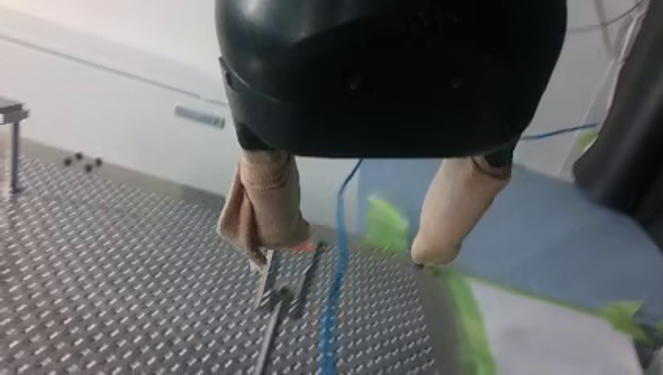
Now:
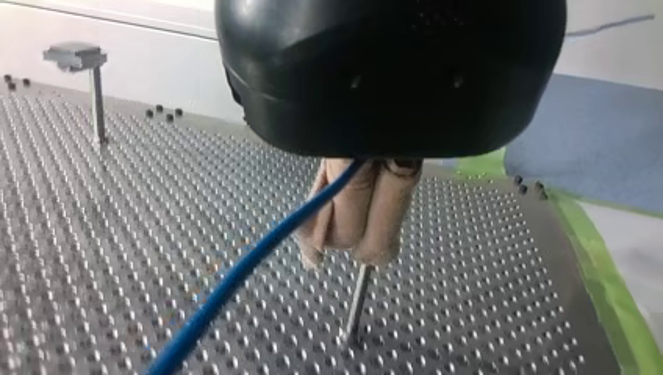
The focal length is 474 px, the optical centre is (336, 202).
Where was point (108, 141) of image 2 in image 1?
[21, 191]
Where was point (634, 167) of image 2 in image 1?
[519, 247]
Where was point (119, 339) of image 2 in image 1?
out of view
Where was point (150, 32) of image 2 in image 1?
[79, 67]
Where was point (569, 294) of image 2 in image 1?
[446, 373]
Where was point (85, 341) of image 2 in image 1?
out of view
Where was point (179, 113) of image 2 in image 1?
[98, 163]
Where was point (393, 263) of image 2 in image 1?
[293, 339]
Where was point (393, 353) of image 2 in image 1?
out of view
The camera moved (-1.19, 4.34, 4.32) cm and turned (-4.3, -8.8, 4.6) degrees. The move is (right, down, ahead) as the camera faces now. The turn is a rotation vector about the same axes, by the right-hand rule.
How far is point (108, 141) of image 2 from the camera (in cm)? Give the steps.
In image 1: (21, 191)
Lens distortion: small
Without the rotation = (21, 191) rotated by (4.3, 8.8, -4.6) degrees = (115, 178)
Disparity in y = 178 - 141 = 37 px
Pixels from centre = 178 - 202 = -24 px
Depth = (focal length * move down - pixels from centre * move ahead) / disparity = (474 * 4.34 - (-24) * 4.32) / 37 = (2057.16 - (-103.68)) / 37 = 2160.84 / 37 = 58.4 cm
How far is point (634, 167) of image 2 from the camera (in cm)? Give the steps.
In image 1: (519, 247)
Lens distortion: small
Without the rotation = (519, 247) rotated by (4.3, 8.8, -4.6) degrees = (610, 194)
Disparity in y = 194 - 167 = 27 px
Pixels from centre = 194 - 202 = -8 px
Depth = (focal length * move down - pixels from centre * move ahead) / disparity = (474 * 4.34 - (-8) * 4.32) / 27 = (2057.16 - (-34.56)) / 27 = 2091.72 / 27 = 77.5 cm
